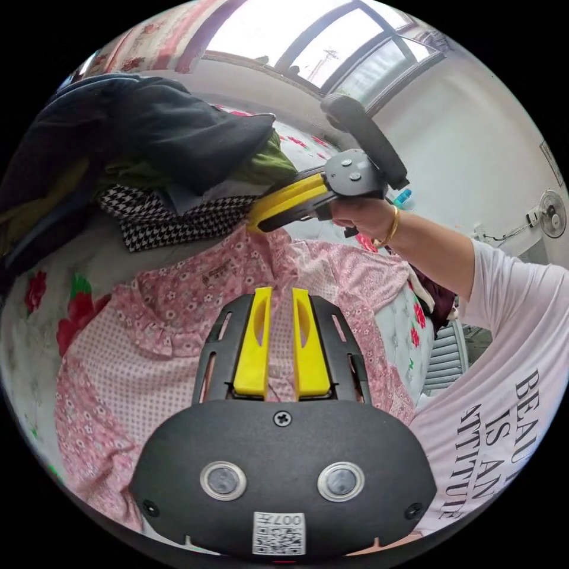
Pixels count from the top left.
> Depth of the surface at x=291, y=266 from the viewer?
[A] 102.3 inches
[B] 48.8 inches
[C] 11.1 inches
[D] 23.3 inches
[C]
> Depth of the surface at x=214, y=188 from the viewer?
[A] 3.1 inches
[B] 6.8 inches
[B]
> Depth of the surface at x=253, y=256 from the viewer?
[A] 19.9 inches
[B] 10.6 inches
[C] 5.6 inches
[B]
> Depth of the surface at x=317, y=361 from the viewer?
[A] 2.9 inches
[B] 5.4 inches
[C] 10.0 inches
[A]
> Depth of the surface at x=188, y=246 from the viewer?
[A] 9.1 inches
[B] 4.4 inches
[A]
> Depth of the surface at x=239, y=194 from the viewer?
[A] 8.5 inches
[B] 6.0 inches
[A]
